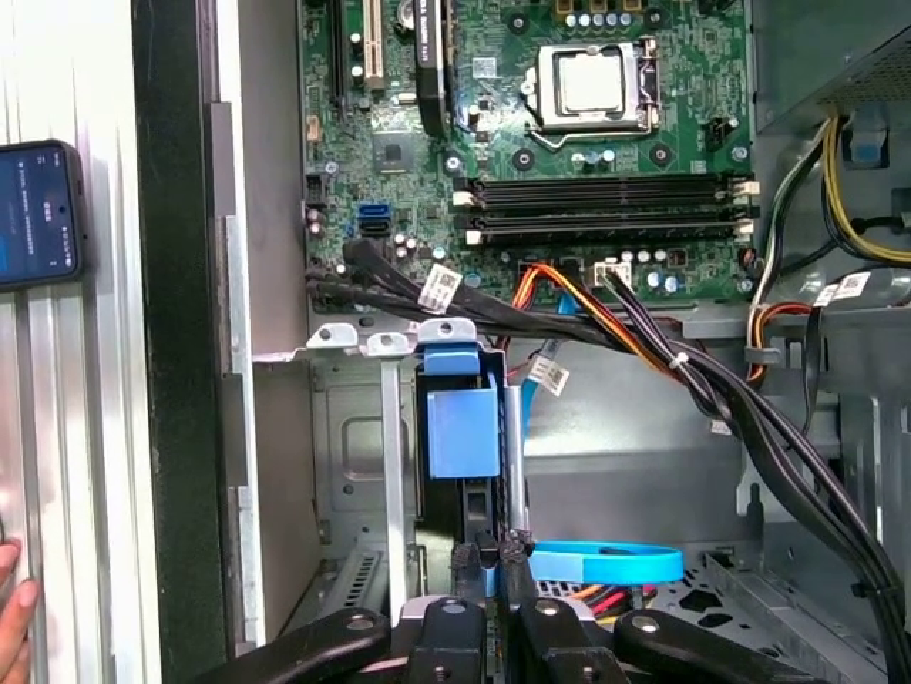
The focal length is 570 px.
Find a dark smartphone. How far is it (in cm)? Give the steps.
Position in the image: (36, 214)
Edges: (42, 141), (42, 284)
Span in pixels = 284 - 141 = 143 px
True span ≈ 8.0 cm
Depth = focal length * true span / span in pixels = 570 * 8.0 / 143 = 31.9 cm
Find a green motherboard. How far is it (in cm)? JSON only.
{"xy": [570, 128], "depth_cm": 30.4}
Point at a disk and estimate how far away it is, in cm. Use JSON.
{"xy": [466, 443], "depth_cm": 16.3}
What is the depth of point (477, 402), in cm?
16.4
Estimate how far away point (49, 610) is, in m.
0.332
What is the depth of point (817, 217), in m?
0.312
